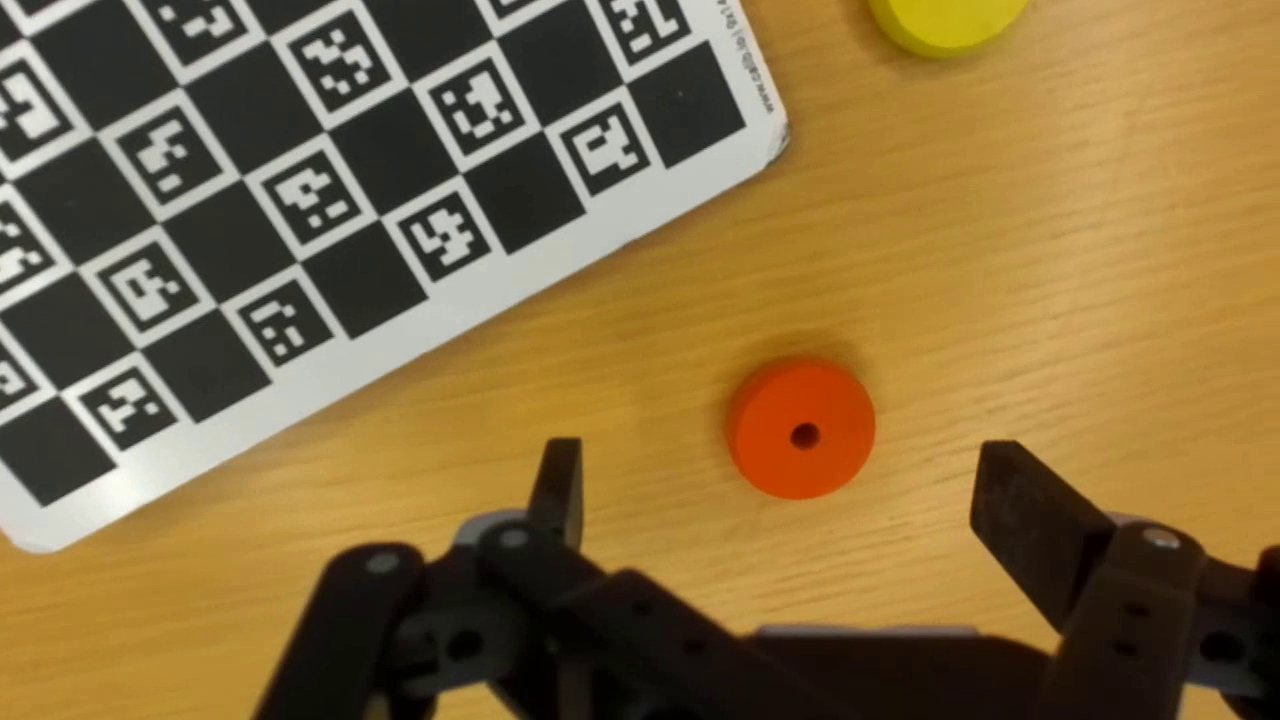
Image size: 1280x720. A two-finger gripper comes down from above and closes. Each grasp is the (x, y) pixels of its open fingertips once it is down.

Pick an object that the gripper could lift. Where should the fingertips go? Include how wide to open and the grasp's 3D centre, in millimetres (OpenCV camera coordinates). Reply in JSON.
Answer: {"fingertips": [[699, 481], [898, 360]], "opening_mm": 60, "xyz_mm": [40, 15, 190]}

